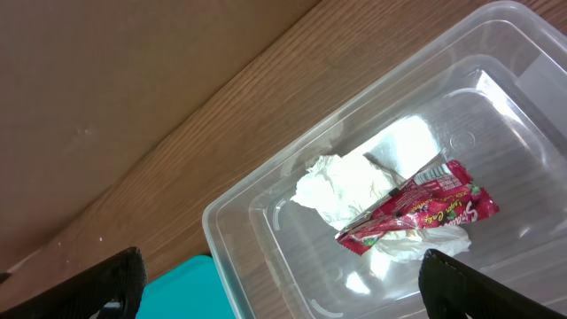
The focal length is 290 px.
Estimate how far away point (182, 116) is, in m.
0.461
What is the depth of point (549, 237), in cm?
24.5
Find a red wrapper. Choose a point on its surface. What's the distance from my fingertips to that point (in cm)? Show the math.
Where the fingertips would meet: pixel (280, 263), depth ≈ 9.5 cm
Red wrapper: pixel (438, 200), depth ≈ 24.7 cm
Forward = object depth - fingertip depth = 24.7 - 9.5 = 15.2 cm
Right of the fingertips ≈ 13.6 cm
Down from the fingertips ≈ 0.2 cm
Straight-line distance = √(forward² + right² + down²) = √(15.2² + 13.6² + 0.2²) = 20.4 cm
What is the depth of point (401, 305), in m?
0.298
